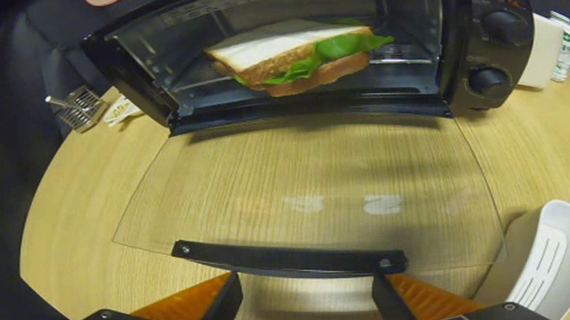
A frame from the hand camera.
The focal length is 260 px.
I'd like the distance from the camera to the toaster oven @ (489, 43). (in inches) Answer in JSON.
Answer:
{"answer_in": 4.8}
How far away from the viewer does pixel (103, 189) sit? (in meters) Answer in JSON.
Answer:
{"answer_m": 0.338}
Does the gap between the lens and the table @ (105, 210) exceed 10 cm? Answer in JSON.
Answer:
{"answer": true}
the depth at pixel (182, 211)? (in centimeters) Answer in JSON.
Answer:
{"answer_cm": 25.4}
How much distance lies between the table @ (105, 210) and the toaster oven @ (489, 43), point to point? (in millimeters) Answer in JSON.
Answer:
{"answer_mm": 477}
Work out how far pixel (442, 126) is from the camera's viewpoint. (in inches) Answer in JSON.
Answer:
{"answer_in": 8.2}
